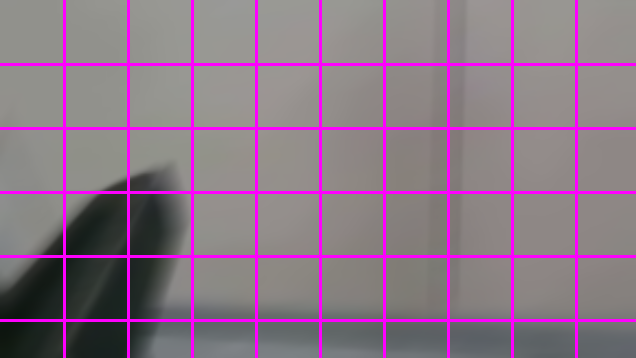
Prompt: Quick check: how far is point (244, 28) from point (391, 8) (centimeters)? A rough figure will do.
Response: About 12 cm.

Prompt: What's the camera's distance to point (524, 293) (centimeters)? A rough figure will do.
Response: About 81 cm.

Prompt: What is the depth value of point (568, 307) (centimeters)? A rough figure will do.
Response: About 81 cm.

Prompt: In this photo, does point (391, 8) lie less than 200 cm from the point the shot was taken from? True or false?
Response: True.

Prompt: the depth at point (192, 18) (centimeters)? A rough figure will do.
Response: About 67 cm.

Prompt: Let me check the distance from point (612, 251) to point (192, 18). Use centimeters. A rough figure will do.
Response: About 45 cm.

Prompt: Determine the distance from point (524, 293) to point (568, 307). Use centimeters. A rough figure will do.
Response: About 5 cm.

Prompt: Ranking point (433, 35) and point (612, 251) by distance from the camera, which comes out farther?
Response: Point (612, 251).

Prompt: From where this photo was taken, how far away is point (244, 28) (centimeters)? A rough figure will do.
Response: About 67 cm.

